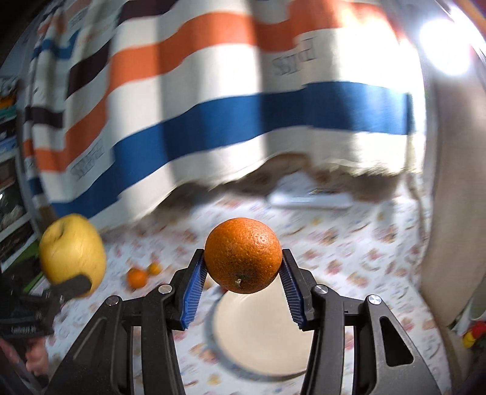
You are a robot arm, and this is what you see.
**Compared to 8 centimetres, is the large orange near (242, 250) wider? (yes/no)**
No

